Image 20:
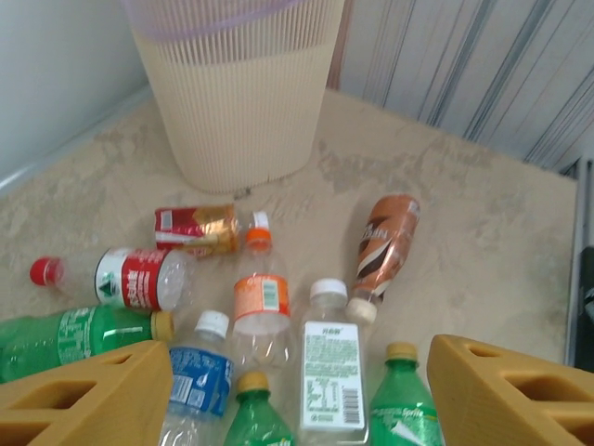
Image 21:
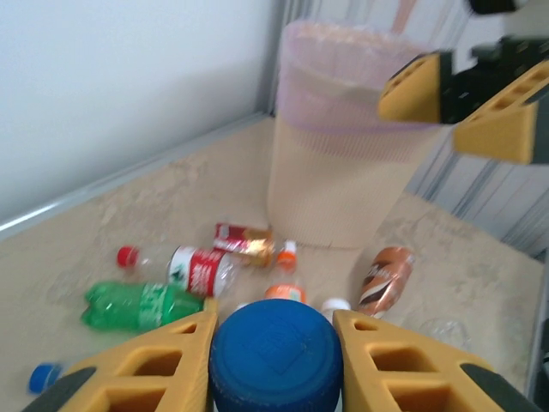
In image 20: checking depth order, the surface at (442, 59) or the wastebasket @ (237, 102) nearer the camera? Of the surface at (442, 59) and the wastebasket @ (237, 102), the camera is closer to the wastebasket @ (237, 102).
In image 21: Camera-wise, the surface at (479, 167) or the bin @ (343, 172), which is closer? Of the surface at (479, 167) and the bin @ (343, 172), the one in front from the camera's view is the bin @ (343, 172).
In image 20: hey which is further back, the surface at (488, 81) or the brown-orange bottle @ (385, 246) Looking at the surface at (488, 81) and the brown-orange bottle @ (385, 246), the one further back is the surface at (488, 81).
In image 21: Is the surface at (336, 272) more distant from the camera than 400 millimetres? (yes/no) yes
